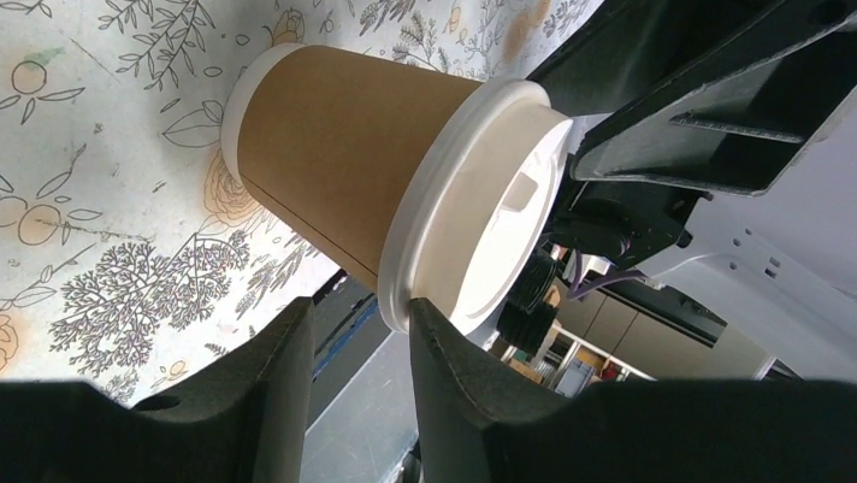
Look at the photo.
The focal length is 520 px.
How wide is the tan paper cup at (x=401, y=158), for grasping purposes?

0.070 m

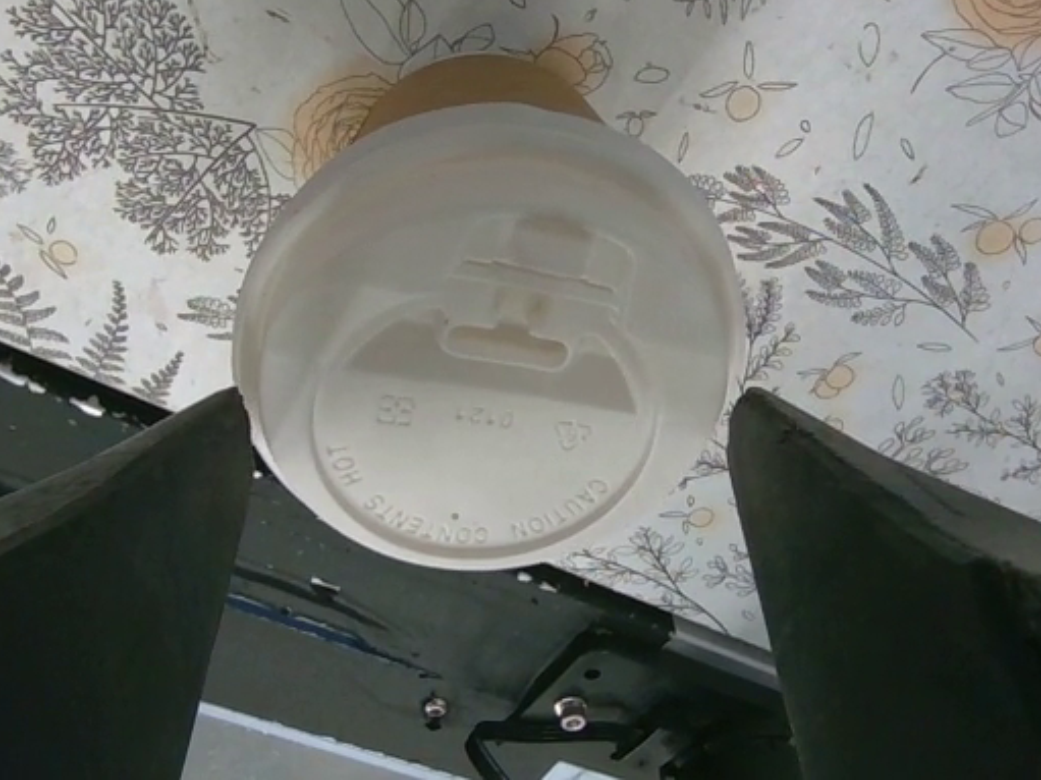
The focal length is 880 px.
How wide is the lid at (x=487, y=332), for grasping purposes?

0.083 m

